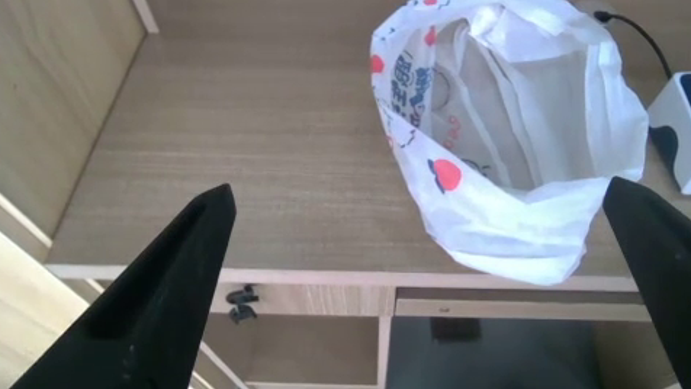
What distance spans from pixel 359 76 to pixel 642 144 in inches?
12.01

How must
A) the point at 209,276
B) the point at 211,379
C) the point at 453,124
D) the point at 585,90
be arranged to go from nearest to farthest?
the point at 209,276 → the point at 585,90 → the point at 453,124 → the point at 211,379

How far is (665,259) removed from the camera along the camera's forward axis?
97 millimetres

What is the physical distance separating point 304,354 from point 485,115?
650 mm

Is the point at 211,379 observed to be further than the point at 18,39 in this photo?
Yes

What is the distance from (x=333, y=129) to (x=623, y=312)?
38.8 centimetres

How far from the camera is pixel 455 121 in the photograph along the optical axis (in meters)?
0.51

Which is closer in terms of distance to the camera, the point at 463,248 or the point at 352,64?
the point at 463,248

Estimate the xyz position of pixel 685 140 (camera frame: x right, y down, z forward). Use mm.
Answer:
(328, -53, 441)

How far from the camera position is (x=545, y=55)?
1.738 feet

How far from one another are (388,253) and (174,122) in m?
0.28

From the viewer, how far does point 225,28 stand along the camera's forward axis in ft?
2.04

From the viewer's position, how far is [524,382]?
101.5 cm

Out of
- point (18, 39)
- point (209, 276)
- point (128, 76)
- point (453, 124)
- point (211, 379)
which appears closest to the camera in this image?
point (209, 276)

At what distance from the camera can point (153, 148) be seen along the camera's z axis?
50.7 cm

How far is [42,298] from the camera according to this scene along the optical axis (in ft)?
1.66

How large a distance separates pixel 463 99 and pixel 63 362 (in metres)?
0.50

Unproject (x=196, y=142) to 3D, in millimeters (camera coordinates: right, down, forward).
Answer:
(-154, -53, 509)

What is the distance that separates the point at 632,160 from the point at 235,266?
14.13 inches

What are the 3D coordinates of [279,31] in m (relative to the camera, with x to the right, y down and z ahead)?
(-0.082, -0.205, 0.616)

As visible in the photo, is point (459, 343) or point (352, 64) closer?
point (352, 64)

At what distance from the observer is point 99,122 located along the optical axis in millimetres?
521

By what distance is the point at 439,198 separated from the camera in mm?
377
